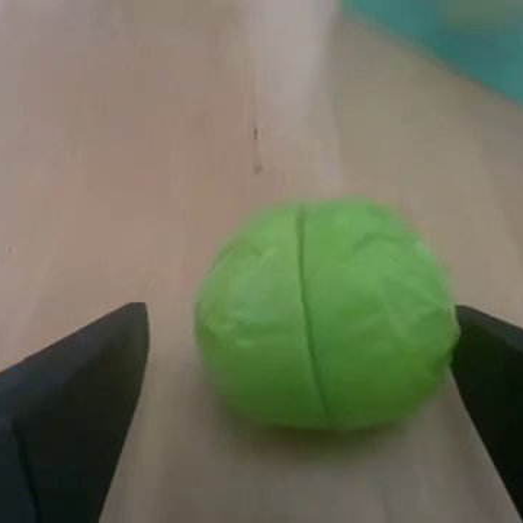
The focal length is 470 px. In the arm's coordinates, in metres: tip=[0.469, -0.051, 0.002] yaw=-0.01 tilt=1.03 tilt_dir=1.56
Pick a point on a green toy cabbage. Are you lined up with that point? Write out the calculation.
Green toy cabbage: at (329, 331)
Spot straight below the gripper: (294, 336)
Offset right in the image ≈ 0.005 m
Offset up in the image ≈ -0.011 m
Image right, in the arm's axes = (cos(yaw), sin(yaw)) = (cos(-0.01), sin(-0.01)) = (1.000, -0.010)
Image up, in the arm's axes = (-sin(yaw), cos(yaw)) = (0.010, 1.000)
Move = offset right · image right + offset up · image up = 0.005 · (1.000, -0.010) + (-0.011) · (0.010, 1.000) = (0.005, -0.011) m
Goal = tip + move = (0.469, -0.051) + (0.005, -0.011) = (0.474, -0.062) m
Distance to move = √(0.005² + (-0.011)²) = 0.012 m
Lined up (within 0.02 m)? 0.012 < 0.02, so yes
